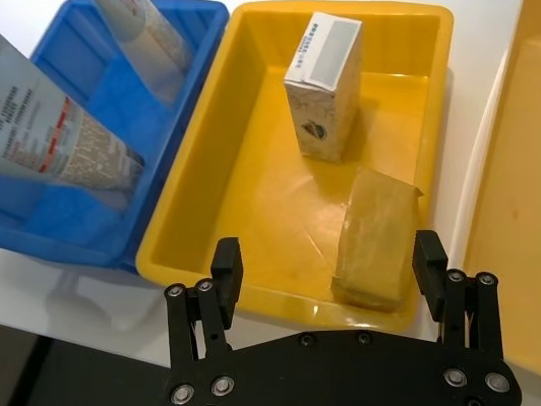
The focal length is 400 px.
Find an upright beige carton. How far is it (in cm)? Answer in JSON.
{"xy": [325, 87], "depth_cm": 25.2}
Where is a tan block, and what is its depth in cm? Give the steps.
Position in the image: (376, 233)
Edges: (367, 307), (386, 175)
Size in pixels = √((386 − 367)² + (307 − 175)²) = 133 px
Physical size ≈ 7.2 cm
Distance from the camera = focal length × physical size ÷ size in pixels = 400 × 7.2 ÷ 133 = 21.7 cm
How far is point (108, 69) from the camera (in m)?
0.43
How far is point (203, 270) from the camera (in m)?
0.32
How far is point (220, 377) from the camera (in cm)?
11.0
